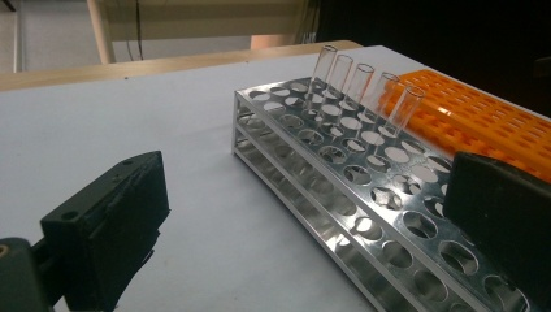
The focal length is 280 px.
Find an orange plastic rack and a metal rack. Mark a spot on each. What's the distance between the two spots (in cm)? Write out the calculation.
Orange plastic rack: pixel (467, 121), depth ≈ 33.3 cm
Metal rack: pixel (359, 180), depth ≈ 17.9 cm
Offset in the image plane ≈ 18.5 cm
Depth offset = 33.3 − 17.9 = 15.4 cm
Distance = √(offset in the image plane² + depth offset²) = √(18.5² + 15.4²) = 24.1 cm
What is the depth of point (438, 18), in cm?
113.2
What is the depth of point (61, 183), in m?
0.230
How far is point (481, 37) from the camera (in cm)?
102.5
